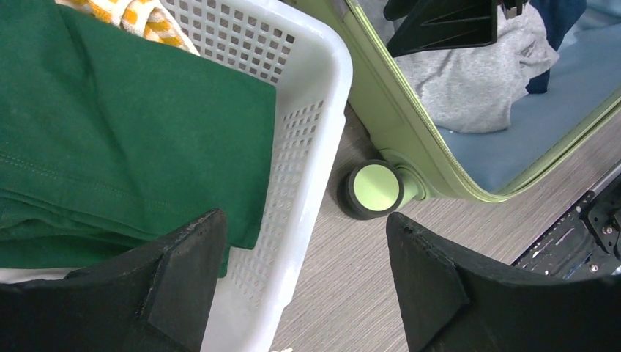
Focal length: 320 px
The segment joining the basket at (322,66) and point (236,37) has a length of 7 cm.
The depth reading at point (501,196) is 25 cm.
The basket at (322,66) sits 25 cm from the camera.
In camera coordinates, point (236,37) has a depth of 26 cm.
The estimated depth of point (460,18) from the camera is 23 cm.
